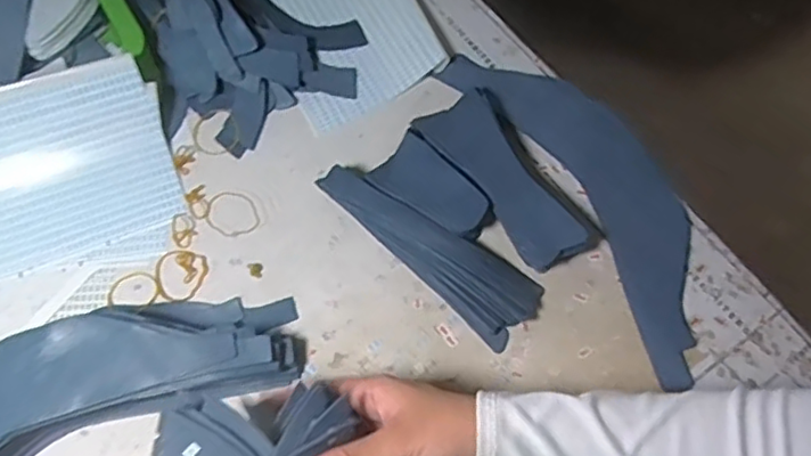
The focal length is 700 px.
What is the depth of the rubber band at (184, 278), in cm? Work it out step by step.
Endpoints: (153, 275), (207, 275)
Actual size ~ 4.1 cm
Size in pixels = 207 - 153 = 54 px
Distance = focal length * actual size / size in pixels = 700 * 4.1 / 54 = 53.1 cm
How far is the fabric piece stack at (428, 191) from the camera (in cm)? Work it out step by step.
Endpoints: (391, 156), (484, 224)
Actual size ~ 8.9 cm
Size in pixels = sqrt((484 - 391)**2 + (224 - 156)**2) = 115 px
Distance = focal length * actual size / size in pixels = 700 * 8.9 / 115 = 54.2 cm
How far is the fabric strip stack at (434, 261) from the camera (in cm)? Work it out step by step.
Endpoints: (331, 169), (508, 336)
Actual size ~ 18.6 cm
Size in pixels = sqrt((508 - 331)**2 + (336 - 169)**2) = 243 px
Distance = focal length * actual size / size in pixels = 700 * 18.6 / 243 = 53.6 cm
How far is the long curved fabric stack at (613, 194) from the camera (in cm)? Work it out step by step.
Endpoints: (456, 55), (692, 381)
Actual size ~ 31.5 cm
Size in pixels = sqrt((692 - 456)**2 + (381 - 55)**2) = 402 px
Distance = focal length * actual size / size in pixels = 700 * 31.5 / 402 = 54.9 cm
